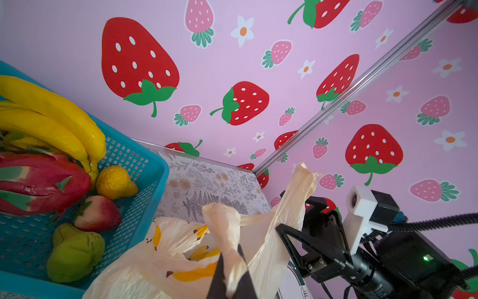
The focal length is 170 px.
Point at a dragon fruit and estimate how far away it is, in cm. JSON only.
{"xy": [38, 181], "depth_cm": 23.7}
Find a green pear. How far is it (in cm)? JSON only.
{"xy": [73, 255], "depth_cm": 24.0}
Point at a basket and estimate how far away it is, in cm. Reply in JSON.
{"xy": [149, 166], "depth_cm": 39.4}
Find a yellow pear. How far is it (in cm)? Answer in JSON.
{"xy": [114, 182], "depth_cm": 33.7}
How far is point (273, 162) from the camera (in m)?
0.940
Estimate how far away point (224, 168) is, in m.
0.758
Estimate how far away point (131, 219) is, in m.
0.320
